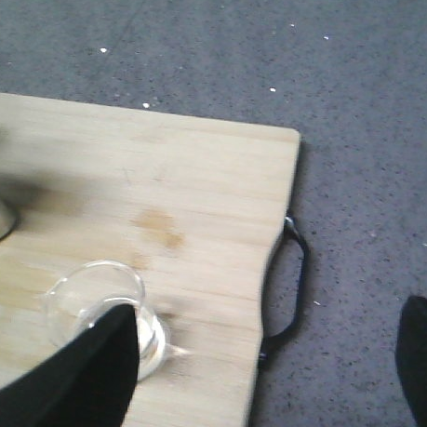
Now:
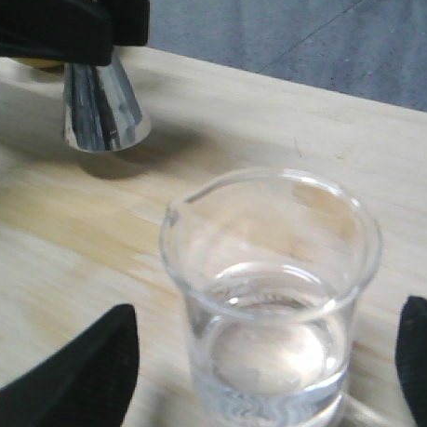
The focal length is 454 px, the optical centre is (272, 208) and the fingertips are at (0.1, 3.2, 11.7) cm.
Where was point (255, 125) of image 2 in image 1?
[92, 162]
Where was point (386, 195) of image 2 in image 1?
[190, 206]
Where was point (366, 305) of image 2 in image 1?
[178, 290]
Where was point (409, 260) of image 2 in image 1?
[203, 252]
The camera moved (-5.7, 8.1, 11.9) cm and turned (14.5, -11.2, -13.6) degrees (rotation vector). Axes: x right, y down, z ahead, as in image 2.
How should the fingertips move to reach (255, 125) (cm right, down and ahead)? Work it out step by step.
In image 1: (92, 162)
Lens distortion: small
Without the rotation = (92, 162) rotated by (-14.5, 11.2, 13.6) degrees = (190, 247)
Parallax in y = 247 - 125 = 122 px
Pixels from centre = 247 - 208 = 39 px
Depth = (focal length * move down - pixels from centre * move ahead) / parallax = (454 * 8.1 - 39 * 11.9) / 122 = (3677.4 - 464.1) / 122 = 3213.3 / 122 = 26.3 cm
Right of the camera = (x - centre x) * depth / focal length = (255 - 272) * 26.3 / 454 = -1.0 cm
Down from the camera = (y - centre y) * depth / focal length = (125 - 208) * 26.3 / 454 = -4.8 cm
From the fingertips = (right, down, depth) - fingertips = (-1.0, -4.8, 26.3) - (0.1, 3.2, 11.7) = (-1.1, -8.0, 14.6) cm
Would the fingertips close on that exact spot? no
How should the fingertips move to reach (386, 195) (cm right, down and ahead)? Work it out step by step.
In image 1: (190, 206)
Lens distortion: small
Without the rotation = (190, 206) rotated by (-14.5, 11.2, 13.6) degrees = (267, 312)
Parallax in x = 267 - 386 = -119 px
Pixels from centre = 267 - 272 = -5 px
Depth = (focal length * move right - pixels from centre * move ahead) / parallax = (454 * (-5.7) - (-5) * 11.9) / (-119) = (-2587.8 - (-59.5)) / (-119) = -2528.3 / (-119) = 21.2 cm
Right of the camera = (x - centre x) * depth / focal length = (386 - 272) * 21.2 / 454 = 5.3 cm
Down from the camera = (y - centre y) * depth / focal length = (195 - 208) * 21.2 / 454 = -0.6 cm
From the fingertips = (right, down, depth) - fingertips = (5.3, -0.6, 21.2) - (0.1, 3.2, 11.7) = (5.2, -3.8, 9.5) cm
Would the fingertips close on that exact spot? no
